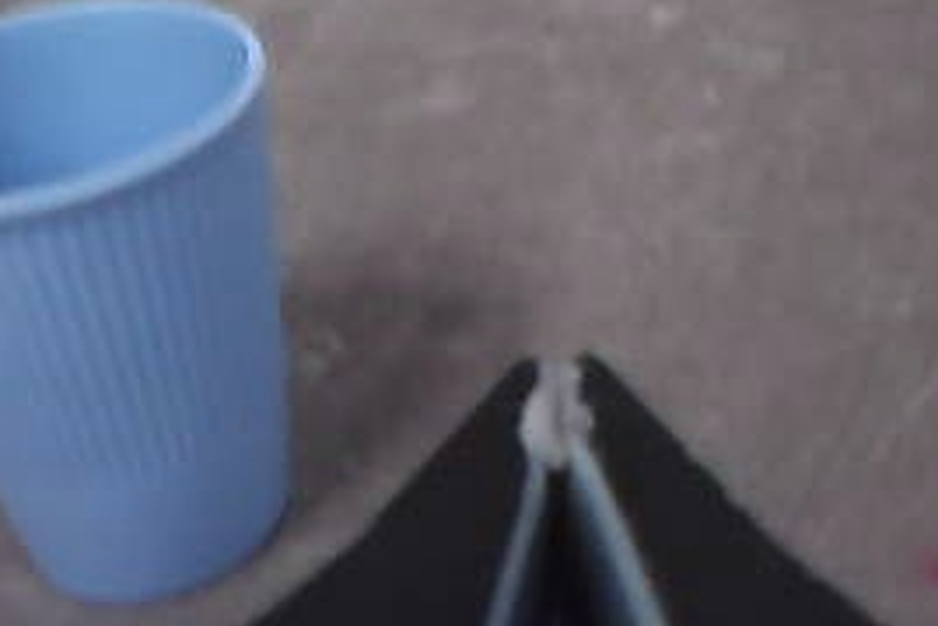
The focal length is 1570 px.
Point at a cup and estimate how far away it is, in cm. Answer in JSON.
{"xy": [124, 403], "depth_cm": 28.3}
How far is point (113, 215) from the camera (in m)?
0.263
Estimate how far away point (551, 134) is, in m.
0.473
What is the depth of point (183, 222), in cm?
27.6
